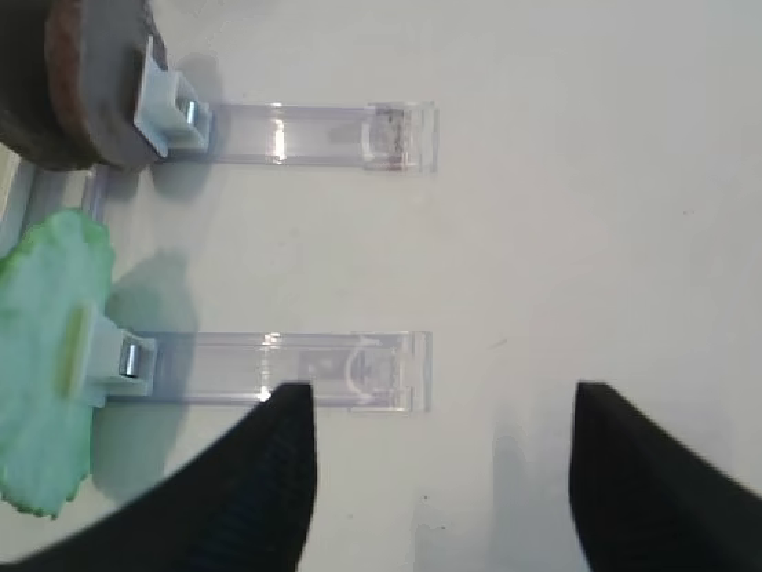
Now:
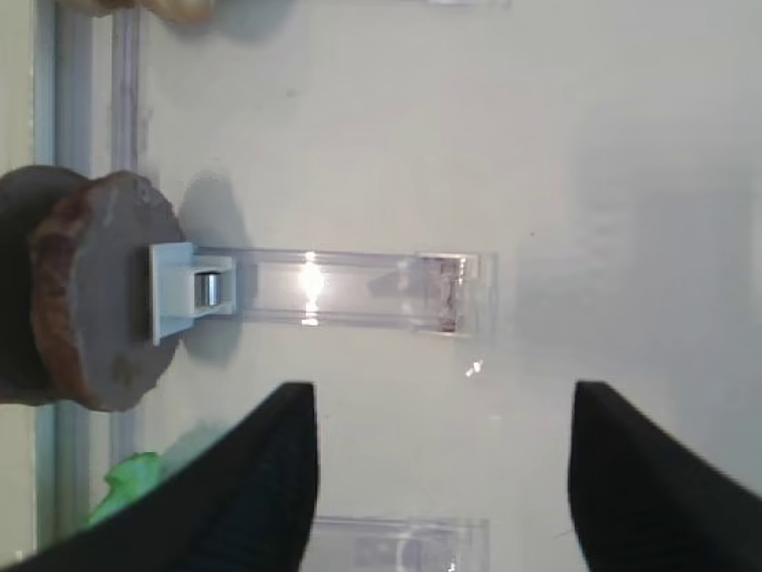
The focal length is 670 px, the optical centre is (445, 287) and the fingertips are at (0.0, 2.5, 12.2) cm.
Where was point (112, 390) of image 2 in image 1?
[96, 121]
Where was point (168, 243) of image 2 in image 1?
[159, 61]
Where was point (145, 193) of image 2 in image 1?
[148, 17]
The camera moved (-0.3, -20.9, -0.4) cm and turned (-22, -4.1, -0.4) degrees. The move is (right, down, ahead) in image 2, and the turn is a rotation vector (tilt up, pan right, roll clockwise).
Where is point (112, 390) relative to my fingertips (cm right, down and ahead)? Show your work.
In image 1: (96, 121)
Lens distortion: small
Corrected for the turn = (96, 121) rotated by (22, 4.1, 0.4) degrees = (97, -187)
Disparity in y = -187 − 390 = -577 px
Pixels from centre = -187 − 287 = -474 px
Depth = (focal length × move down − pixels from centre × move ahead) ÷ disparity = (670 × (-20.9) − (-474) × (-0.4)) ÷ (-577) = (-14003 − 189.6) ÷ (-577) = -14192.6 ÷ (-577) = 24.6 cm
Right of the camera = (x − centre x) × depth ÷ focal length = (112 − 445) × 24.6 ÷ 670 = -12.2 cm
Down from the camera = (y − centre y) × depth ÷ focal length = (390 − 287) × 24.6 ÷ 670 = 3.8 cm
Offset = (right, down, depth) − fingertips = (-12.2, 3.8, 24.6) − (0.0, 2.5, 12.2) = (-12.2, 1.3, 12.4) cm
Between the fingers? no
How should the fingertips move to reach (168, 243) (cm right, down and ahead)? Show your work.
In image 1: (159, 61)
Lens distortion: small
Corrected for the turn = (159, 61) rotated by (22, 4.1, 0.4) degrees = (156, -276)
Disparity in y = -276 − 243 = -519 px
Pixels from centre = -276 − 287 = -563 px
Depth = (focal length × move down − pixels from centre × move ahead) ÷ disparity = (670 × (-20.9) − (-563) × (-0.4)) ÷ (-519) = (-14003 − 225.2) ÷ (-519) = -14228.2 ÷ (-519) = 27.4 cm
Right of the camera = (x − centre x) × depth ÷ focal length = (168 − 445) × 27.4 ÷ 670 = -11.3 cm
Down from the camera = (y − centre y) × depth ÷ focal length = (243 − 287) × 27.4 ÷ 670 = -1.8 cm
Offset = (right, down, depth) − fingertips = (-11.3, -1.8, 27.4) − (0.0, 2.5, 12.2) = (-11.3, -4.3, 15.2) cm
Between the fingers? no
